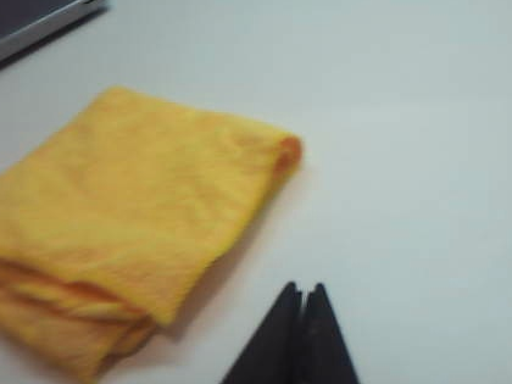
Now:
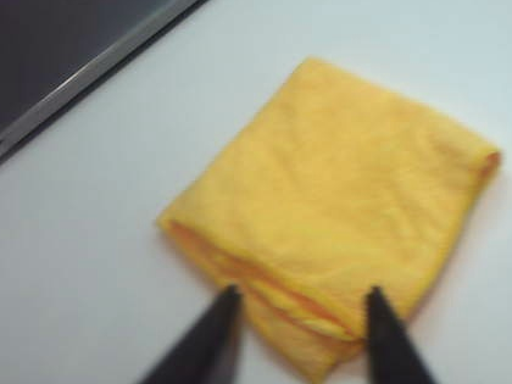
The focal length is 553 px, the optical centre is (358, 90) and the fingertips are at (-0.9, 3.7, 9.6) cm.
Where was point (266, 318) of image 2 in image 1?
[30, 322]
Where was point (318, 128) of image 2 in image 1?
[117, 144]
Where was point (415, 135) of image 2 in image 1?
[219, 137]
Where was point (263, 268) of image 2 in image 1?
[32, 264]
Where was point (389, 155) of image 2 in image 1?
[191, 157]
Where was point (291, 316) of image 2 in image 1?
[61, 307]
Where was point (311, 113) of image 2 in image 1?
[110, 132]
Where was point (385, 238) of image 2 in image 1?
[180, 225]
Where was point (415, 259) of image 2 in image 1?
[210, 235]
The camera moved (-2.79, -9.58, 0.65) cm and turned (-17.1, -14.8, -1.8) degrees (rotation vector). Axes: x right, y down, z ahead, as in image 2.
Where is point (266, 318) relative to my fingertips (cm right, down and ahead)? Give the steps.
In image 1: (30, 322)
Lens distortion: small
Without the rotation = (30, 322) rotated by (17.1, 14.8, 1.8) degrees = (213, 124)
Parallax in y = 124 - 318 = -194 px
Pixels from centre = 124 - 90 = 34 px
Depth = (focal length * move down - pixels from centre * move ahead) / parallax = (553 * (-9.58) - 34 * 0.65) / (-194) = (-5297.74 - 22.1) / (-194) = -5319.84 / (-194) = 27.4 cm
Right of the camera = (x - centre x) * depth / focal length = (266 - 358) * 27.4 / 553 = -4.6 cm
Down from the camera = (y - centre y) * depth / focal length = (318 - 90) * 27.4 / 553 = 11.3 cm
From the fingertips = (right, down, depth) - fingertips = (-4.6, 11.3, 27.4) - (-0.9, 3.7, 9.6) = (-3.7, 7.6, 17.8) cm
Between the fingers? no
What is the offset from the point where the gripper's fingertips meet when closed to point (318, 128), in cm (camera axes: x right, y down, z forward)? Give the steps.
In image 1: (117, 144)
Lens distortion: small
Without the rotation = (117, 144) rotated by (17.1, 14.8, 1.8) degrees = (272, -27)
Parallax in y = -27 - 128 = -155 px
Pixels from centre = -27 - 90 = -117 px
Depth = (focal length * move down - pixels from centre * move ahead) / parallax = (553 * (-9.58) - (-117) * 0.65) / (-155) = (-5297.74 - (-76.05)) / (-155) = -5221.69 / (-155) = 33.7 cm
Right of the camera = (x - centre x) * depth / focal length = (318 - 358) * 33.7 / 553 = -2.4 cm
Down from the camera = (y - centre y) * depth / focal length = (128 - 90) * 33.7 / 553 = 2.3 cm
From the fingertips = (right, down, depth) - fingertips = (-2.4, 2.3, 33.7) - (-0.9, 3.7, 9.6) = (-1.5, -1.4, 24.1) cm
Between the fingers? no
